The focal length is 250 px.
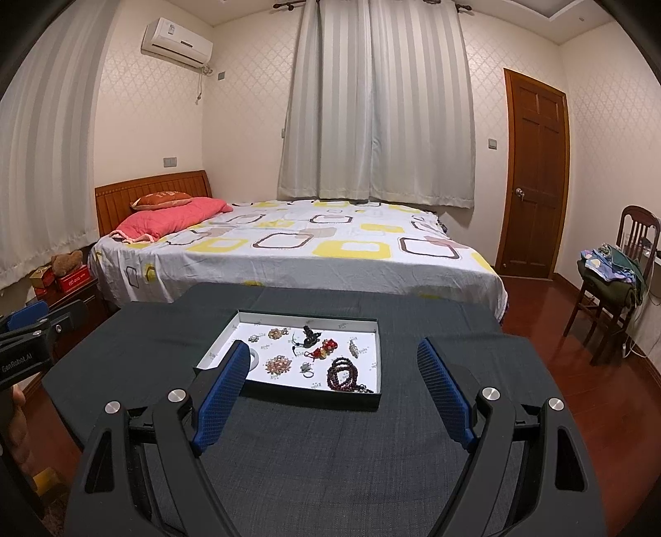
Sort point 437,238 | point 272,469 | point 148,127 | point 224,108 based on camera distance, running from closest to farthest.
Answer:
point 272,469 < point 437,238 < point 148,127 < point 224,108

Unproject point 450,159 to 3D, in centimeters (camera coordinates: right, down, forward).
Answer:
(94.5, -95.9, 175.5)

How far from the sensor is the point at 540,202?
5.737ft

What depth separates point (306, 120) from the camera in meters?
1.834

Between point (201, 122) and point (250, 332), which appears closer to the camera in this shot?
point (250, 332)

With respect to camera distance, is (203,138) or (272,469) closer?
(272,469)

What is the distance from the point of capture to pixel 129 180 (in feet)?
4.398

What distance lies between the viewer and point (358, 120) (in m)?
1.756

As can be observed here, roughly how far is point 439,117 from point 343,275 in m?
1.754

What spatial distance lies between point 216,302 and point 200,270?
256 mm

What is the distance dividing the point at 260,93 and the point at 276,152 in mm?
642

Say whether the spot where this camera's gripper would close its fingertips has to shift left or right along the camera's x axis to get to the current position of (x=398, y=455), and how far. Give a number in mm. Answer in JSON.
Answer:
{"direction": "right", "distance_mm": 86}

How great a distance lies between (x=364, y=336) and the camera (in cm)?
53.4

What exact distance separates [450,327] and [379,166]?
169.7 cm

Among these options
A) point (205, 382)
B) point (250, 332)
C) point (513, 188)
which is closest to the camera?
point (205, 382)

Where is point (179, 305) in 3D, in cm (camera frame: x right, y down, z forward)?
(-45.3, 8.4, 64.0)

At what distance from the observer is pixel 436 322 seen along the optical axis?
57.6 cm

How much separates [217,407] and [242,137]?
2.522 m

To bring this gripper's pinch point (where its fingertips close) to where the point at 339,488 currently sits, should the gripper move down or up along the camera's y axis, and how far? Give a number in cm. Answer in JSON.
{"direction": "down", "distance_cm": 22.7}

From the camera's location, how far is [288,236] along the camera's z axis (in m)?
1.073

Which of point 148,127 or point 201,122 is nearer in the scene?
point 148,127

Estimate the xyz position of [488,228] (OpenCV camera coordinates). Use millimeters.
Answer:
(1411, -445, 1982)

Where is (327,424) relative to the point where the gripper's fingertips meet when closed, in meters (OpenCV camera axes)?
(-0.011, 0.183, 0.203)

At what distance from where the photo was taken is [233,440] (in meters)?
0.292

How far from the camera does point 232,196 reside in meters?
2.263

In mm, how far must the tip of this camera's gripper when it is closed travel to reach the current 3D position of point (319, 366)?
347

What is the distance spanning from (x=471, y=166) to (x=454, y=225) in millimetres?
552
